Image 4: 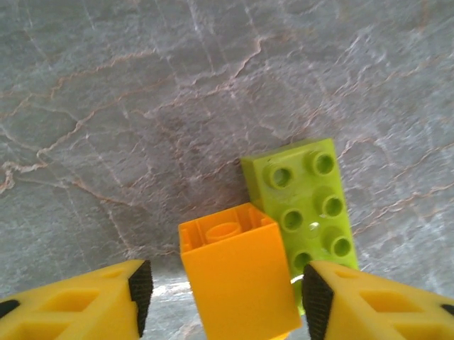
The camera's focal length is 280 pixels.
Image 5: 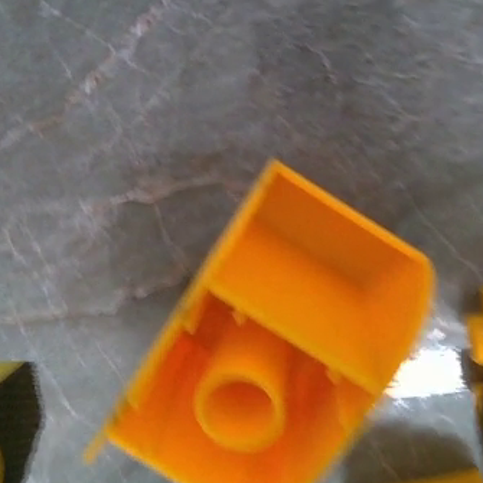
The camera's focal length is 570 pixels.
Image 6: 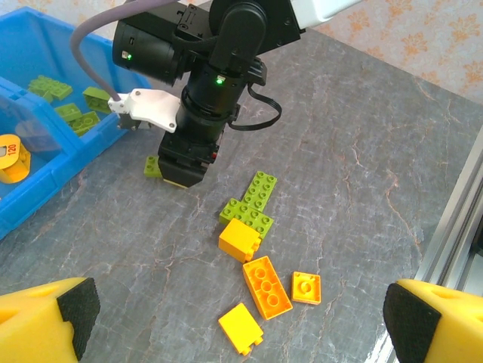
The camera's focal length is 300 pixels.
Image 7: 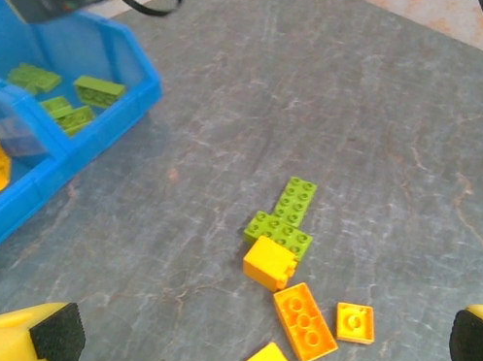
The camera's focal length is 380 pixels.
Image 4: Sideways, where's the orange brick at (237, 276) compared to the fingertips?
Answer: Estimate: 0.3 centimeters right.
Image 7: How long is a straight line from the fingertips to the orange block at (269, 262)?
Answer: The gap is 26.6 centimeters.
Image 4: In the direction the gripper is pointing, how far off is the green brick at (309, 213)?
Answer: Roughly 1.7 centimeters.
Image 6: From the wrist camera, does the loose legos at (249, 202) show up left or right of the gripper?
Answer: Right, as far as I can tell.
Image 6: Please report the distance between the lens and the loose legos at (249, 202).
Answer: It's roughly 40.6 centimeters from the lens.
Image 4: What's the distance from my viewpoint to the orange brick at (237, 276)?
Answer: Looks like 8.7 centimeters.
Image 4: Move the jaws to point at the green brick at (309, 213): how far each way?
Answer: You'd go 3.0 centimeters right and 1.3 centimeters up.
